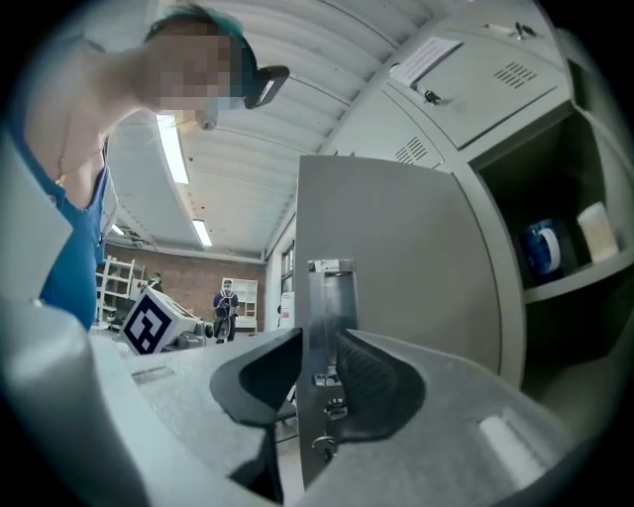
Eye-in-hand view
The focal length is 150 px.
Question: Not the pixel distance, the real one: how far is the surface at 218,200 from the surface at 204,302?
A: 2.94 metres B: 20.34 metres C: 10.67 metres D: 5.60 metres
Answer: A

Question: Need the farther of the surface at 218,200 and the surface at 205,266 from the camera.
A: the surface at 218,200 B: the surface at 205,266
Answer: B

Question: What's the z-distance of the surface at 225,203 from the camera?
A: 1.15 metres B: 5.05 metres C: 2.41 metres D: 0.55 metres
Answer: C

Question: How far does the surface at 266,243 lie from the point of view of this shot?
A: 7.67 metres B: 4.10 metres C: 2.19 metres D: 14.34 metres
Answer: B

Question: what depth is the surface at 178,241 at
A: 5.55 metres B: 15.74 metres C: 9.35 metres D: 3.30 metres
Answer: D

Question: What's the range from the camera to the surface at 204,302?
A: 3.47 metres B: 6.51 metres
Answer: A

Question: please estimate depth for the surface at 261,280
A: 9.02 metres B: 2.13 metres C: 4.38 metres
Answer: C

